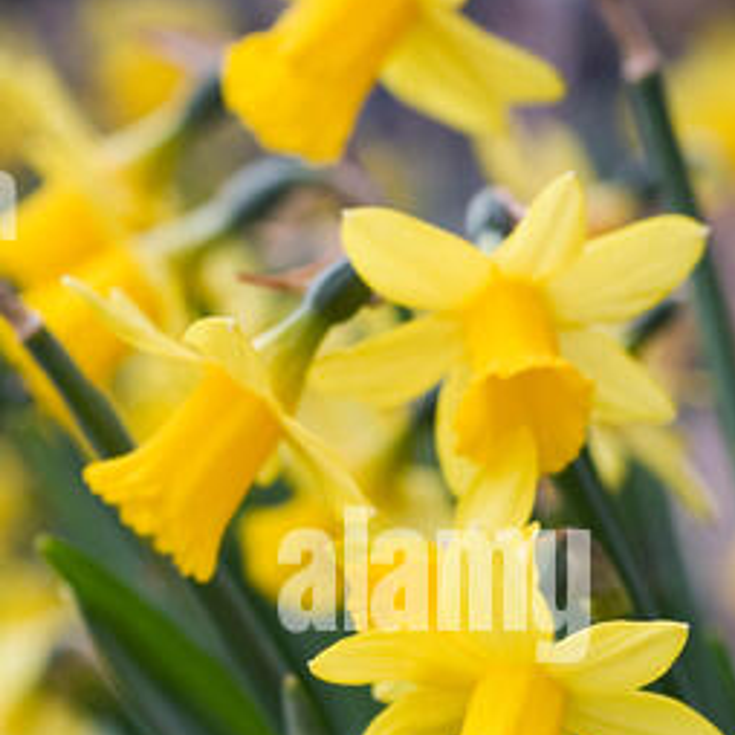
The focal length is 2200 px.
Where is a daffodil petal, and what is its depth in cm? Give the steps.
Pixel: (467, 73)
Edges: (392, 59), (562, 94)
Size in pixels = √((562 − 392)² + (94 − 59)²) = 174 px
True size ≈ 2.6 cm
Depth = focal length × true size / size in pixels = 2200 × 2.6 / 174 = 32.9 cm
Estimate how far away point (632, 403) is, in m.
0.270
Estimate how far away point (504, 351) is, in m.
0.262
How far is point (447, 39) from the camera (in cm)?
32.9
